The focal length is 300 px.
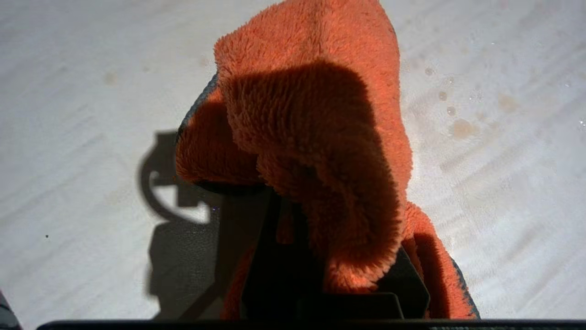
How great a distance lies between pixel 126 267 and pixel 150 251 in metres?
0.011

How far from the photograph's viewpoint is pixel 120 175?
5.39 inches

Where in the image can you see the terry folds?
(316, 92)

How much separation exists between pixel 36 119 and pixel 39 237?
0.054 m

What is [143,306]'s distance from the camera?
13.3cm

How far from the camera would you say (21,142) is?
0.441 feet

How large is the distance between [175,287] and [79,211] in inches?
2.18

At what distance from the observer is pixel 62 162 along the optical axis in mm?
134

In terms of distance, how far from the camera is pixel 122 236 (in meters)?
0.134

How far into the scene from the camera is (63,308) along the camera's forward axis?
0.129 m

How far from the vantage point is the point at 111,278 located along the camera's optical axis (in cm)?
13.2

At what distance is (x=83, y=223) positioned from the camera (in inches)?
5.21

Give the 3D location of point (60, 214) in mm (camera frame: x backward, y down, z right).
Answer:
(-132, 22, -105)

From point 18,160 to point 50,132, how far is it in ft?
0.056

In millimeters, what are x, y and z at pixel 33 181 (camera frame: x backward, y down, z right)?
(-132, 7, -117)
